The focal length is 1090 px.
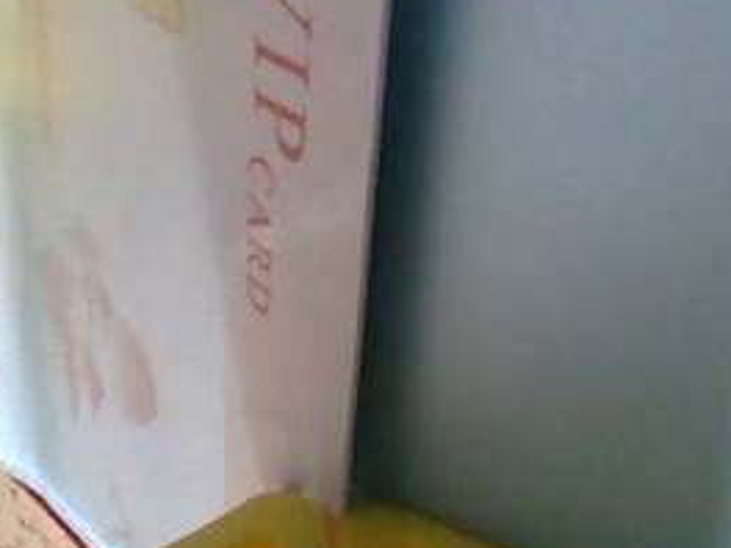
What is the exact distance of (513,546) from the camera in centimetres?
8.7

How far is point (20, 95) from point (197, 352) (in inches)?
1.43

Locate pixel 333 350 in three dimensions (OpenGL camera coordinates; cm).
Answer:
(-0.3, -0.6, -8.5)

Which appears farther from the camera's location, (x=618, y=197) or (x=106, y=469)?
(x=106, y=469)

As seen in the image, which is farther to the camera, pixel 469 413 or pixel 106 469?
pixel 106 469

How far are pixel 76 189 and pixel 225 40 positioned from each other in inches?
1.26

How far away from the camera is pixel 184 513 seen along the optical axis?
11.0 centimetres

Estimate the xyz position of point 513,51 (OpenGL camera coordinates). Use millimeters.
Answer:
(10, 15, -73)

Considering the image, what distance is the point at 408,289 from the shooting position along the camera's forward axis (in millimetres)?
85

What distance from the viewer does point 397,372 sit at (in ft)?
0.29

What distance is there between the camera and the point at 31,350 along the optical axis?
5.00 inches

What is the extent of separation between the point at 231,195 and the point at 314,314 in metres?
0.01

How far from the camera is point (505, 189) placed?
0.08m

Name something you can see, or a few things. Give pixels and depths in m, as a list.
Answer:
- pale credit card (189,200): 0.094 m

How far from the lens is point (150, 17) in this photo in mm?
91

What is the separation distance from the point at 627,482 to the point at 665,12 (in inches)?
1.29

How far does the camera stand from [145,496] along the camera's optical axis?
11.5cm
